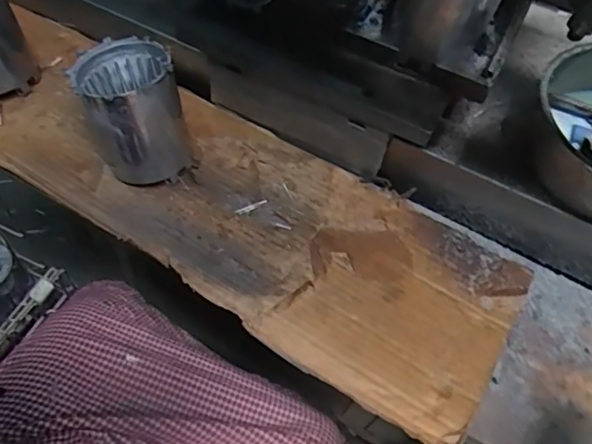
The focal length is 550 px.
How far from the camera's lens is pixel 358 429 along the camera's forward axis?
3.528ft

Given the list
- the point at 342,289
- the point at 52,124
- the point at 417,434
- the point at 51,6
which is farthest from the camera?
the point at 51,6

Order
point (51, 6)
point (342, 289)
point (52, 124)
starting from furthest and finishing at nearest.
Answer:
1. point (51, 6)
2. point (52, 124)
3. point (342, 289)

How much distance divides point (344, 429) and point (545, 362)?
0.699 m

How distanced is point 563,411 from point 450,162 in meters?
0.248

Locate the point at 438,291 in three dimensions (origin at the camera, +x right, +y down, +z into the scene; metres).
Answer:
(0.135, 0.067, 0.534)

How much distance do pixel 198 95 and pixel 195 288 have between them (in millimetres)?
258

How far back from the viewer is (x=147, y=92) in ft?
1.565

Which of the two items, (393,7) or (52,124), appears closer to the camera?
(393,7)

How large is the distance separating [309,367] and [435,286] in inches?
5.78

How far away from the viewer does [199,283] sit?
1.697 feet

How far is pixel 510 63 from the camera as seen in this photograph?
2.108ft

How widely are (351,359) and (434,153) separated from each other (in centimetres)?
22.2

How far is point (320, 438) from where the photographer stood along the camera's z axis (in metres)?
0.650

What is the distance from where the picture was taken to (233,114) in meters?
0.640

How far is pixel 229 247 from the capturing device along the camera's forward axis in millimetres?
536

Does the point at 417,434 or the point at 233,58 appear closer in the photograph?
the point at 417,434

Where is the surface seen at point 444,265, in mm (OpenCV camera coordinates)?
(145, 43, 552)

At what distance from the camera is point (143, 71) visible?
0.554m

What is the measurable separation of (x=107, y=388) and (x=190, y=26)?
1.382 feet

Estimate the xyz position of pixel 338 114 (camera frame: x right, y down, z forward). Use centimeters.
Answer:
(4.2, -11.0, 56.4)

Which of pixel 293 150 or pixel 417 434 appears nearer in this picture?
pixel 417 434

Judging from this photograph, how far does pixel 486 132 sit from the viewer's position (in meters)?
0.587
